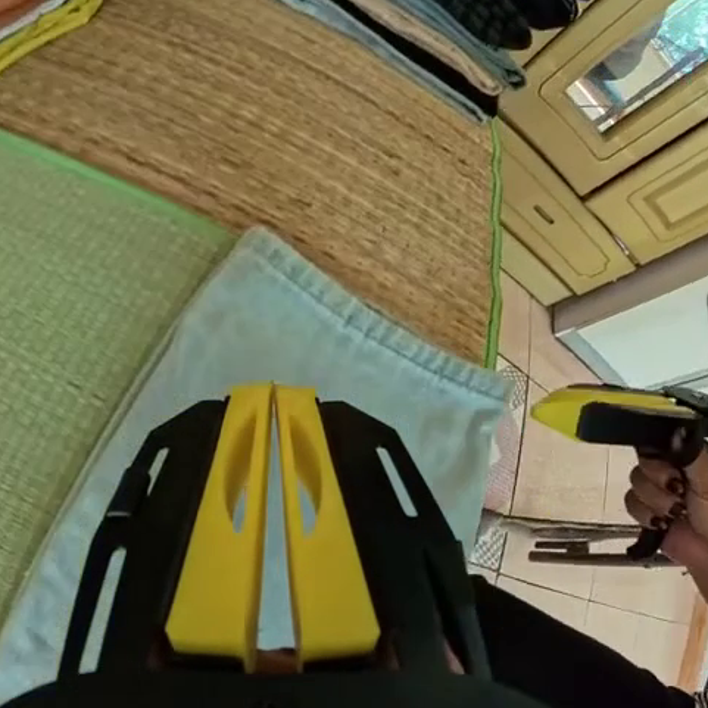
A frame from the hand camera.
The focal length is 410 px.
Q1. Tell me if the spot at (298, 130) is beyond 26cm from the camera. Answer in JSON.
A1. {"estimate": true}

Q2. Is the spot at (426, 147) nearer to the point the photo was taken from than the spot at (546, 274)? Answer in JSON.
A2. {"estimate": true}

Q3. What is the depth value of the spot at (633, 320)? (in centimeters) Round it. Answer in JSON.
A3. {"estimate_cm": 142}

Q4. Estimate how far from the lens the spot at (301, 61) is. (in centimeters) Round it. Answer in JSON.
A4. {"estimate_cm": 42}

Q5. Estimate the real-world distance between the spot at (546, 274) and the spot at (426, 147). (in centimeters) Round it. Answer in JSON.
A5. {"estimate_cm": 124}

